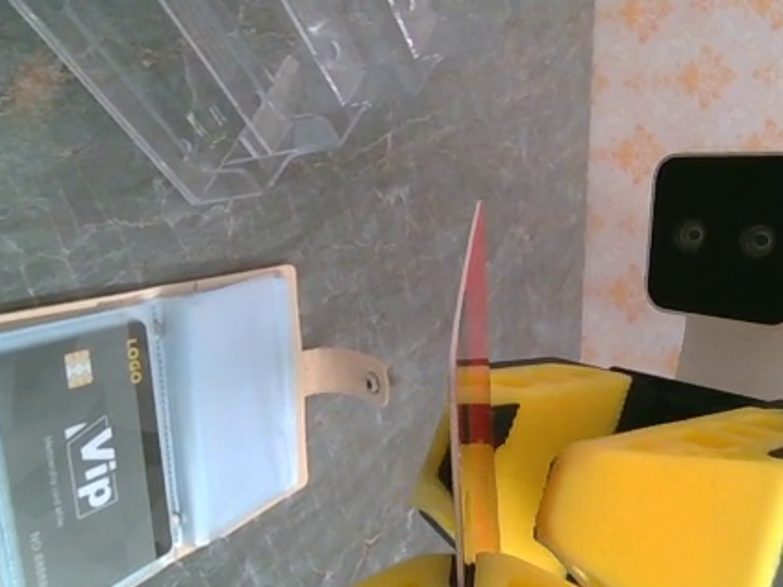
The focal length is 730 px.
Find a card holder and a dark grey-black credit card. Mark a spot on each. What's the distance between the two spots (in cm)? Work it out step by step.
Card holder: at (228, 365), depth ≈ 28.4 cm
Dark grey-black credit card: at (76, 404), depth ≈ 22.6 cm
Gap across the image ≈ 3.1 cm
Depth gap = 28.4 − 22.6 = 5.8 cm
Distance = √(gap across the image² + depth gap²) = √(3.1² + 5.8²) = 6.6 cm
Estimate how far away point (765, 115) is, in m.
0.671
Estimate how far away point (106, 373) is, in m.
0.235
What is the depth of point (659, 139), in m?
0.710
